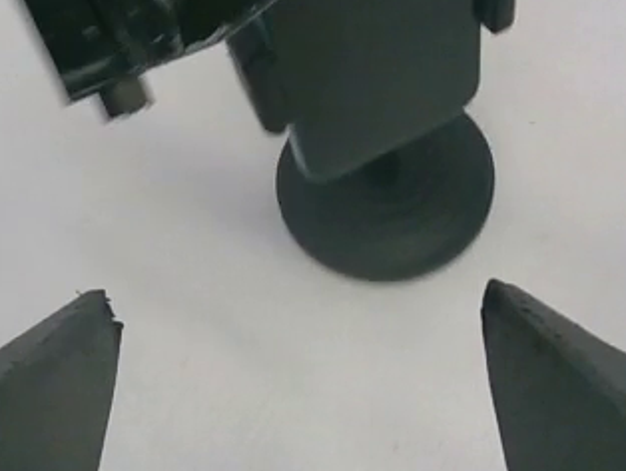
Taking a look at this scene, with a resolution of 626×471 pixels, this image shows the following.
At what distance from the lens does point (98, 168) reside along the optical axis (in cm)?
43.3

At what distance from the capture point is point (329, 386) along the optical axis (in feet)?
1.216

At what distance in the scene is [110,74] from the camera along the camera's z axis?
0.154 meters

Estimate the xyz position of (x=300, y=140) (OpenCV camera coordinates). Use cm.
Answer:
(-0.4, -3.1, 25.5)

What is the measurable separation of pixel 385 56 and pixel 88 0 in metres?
0.117

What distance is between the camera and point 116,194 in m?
0.425

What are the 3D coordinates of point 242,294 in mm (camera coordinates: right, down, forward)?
(-36, 29, 394)

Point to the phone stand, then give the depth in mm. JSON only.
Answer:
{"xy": [383, 212], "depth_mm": 387}

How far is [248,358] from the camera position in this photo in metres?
0.380

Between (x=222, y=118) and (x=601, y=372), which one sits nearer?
(x=601, y=372)

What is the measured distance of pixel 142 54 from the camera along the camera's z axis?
0.524 ft

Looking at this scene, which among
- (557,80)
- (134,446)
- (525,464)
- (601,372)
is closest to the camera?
(601,372)

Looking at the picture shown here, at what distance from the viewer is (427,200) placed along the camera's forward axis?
15.26 inches

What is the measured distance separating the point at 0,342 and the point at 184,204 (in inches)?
4.60

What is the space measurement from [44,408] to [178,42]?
9.0 centimetres

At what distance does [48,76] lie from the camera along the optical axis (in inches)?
18.22

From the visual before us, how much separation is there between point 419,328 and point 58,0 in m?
0.270

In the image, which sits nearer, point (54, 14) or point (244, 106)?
point (54, 14)
